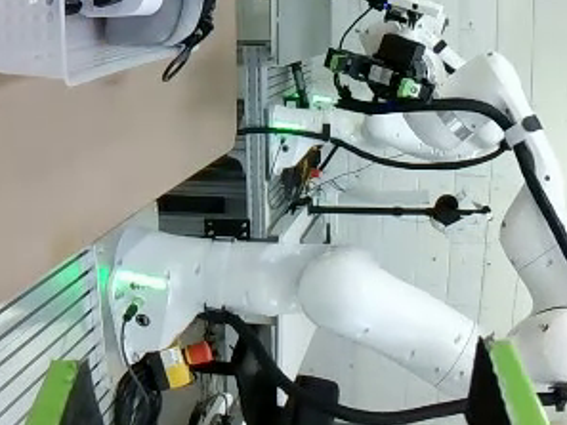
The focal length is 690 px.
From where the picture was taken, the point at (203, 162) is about 96.4 cm away.
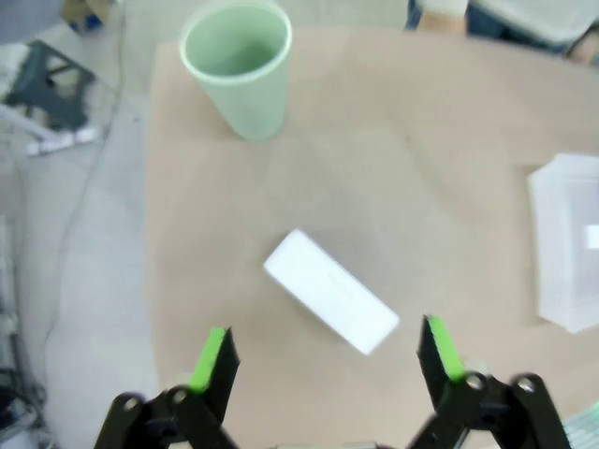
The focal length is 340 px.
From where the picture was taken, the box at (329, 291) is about 30.6 cm away.
